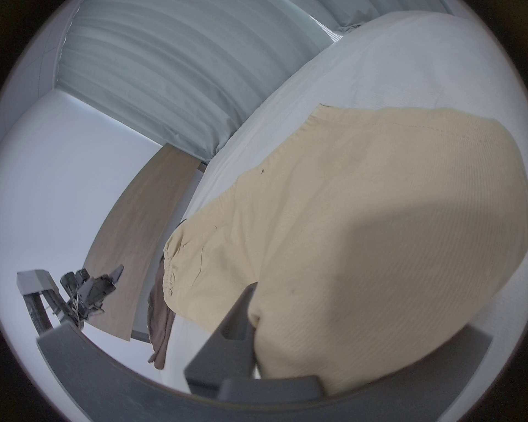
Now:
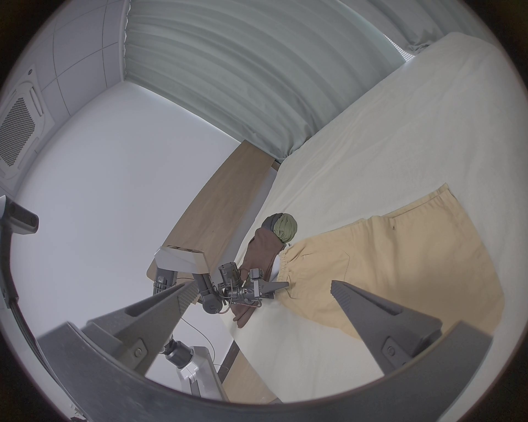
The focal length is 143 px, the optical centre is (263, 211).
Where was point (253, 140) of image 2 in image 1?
[175, 143]
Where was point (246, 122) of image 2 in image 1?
[166, 123]
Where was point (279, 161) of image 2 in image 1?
[205, 163]
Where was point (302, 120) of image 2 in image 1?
[224, 113]
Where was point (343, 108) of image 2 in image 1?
[267, 96]
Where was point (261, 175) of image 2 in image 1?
[185, 180]
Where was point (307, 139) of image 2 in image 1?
[231, 134]
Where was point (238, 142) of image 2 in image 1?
[160, 145]
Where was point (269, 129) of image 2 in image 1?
[191, 128]
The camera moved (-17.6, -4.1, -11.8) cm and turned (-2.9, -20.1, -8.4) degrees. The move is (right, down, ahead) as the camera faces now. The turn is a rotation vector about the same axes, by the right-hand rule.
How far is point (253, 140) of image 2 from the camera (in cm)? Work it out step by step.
In image 1: (175, 143)
Lens distortion: too large to triangulate
Estimated depth ≈ 138.6 cm
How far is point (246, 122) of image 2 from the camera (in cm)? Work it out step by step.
In image 1: (166, 123)
Lens distortion: too large to triangulate
Estimated depth ≈ 126.1 cm
